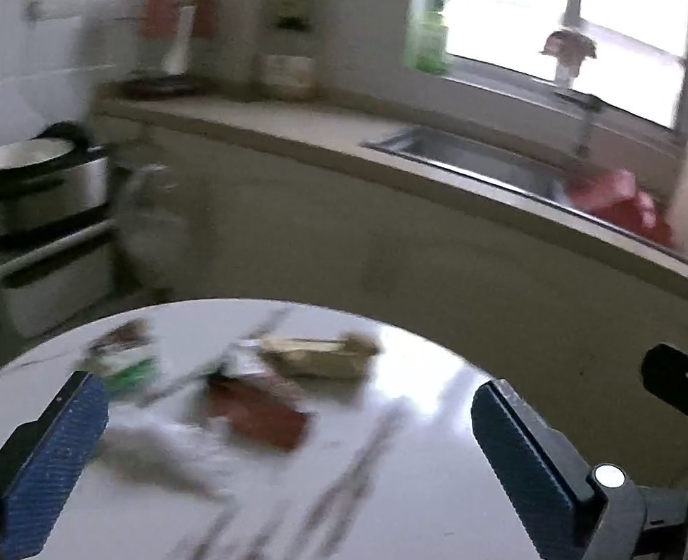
* **farther object (the beige counter located at x=285, y=128 | the beige wrapper located at x=321, y=354):** the beige counter
* **range to the pale crumpled scrap located at x=159, y=456:** 278 millimeters
* **d(the pale crumpled scrap located at x=159, y=456, the open-lidded cooker located at x=32, y=178):** 709 millimeters
* **extra camera distance the surface at x=283, y=362 compared to the round white marble-patterned table located at x=355, y=467:** 78 millimeters
* **the green bottle located at x=430, y=37 camera distance:** 1189 millimeters
* **range the beige counter located at x=285, y=128 to the beige wrapper located at x=321, y=354:** 687 millimeters
* **the open-lidded cooker located at x=32, y=178 distance from lens:** 696 millimeters
* **direct distance the green-and-white packet located at x=122, y=362–the green bottle located at x=430, y=37:** 1251 millimeters
